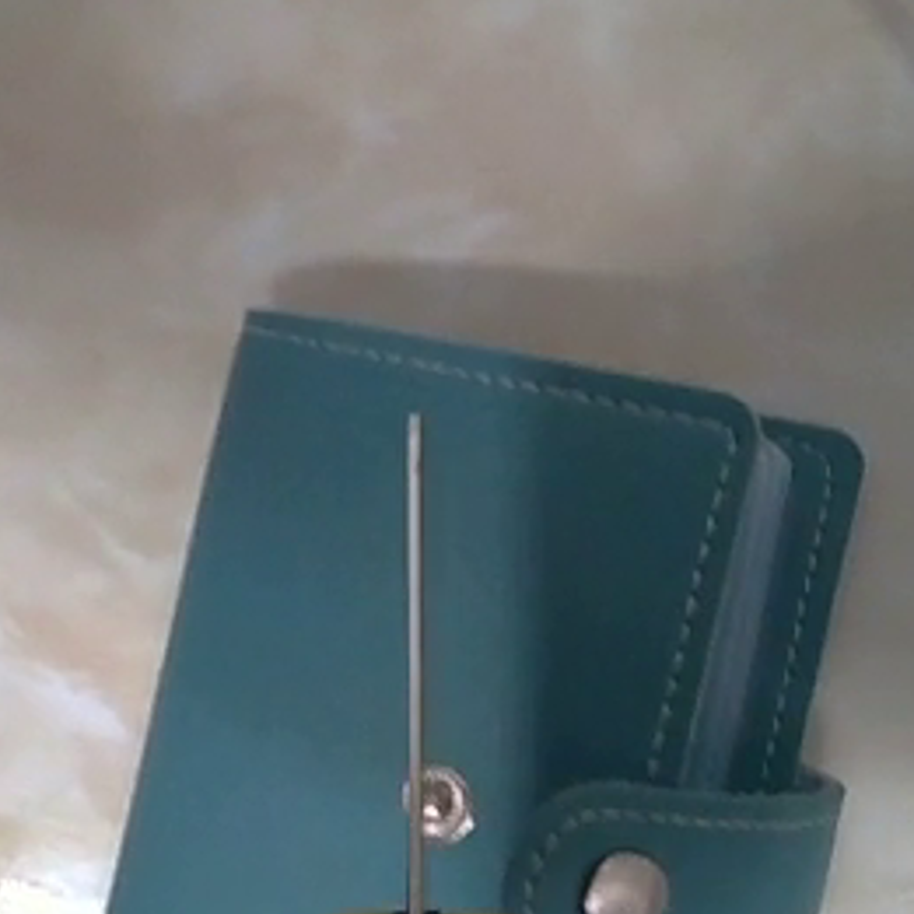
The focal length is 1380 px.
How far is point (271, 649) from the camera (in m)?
0.169
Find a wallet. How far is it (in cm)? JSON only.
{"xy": [632, 537], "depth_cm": 14.5}
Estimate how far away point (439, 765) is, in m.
0.155
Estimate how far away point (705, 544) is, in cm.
14.2
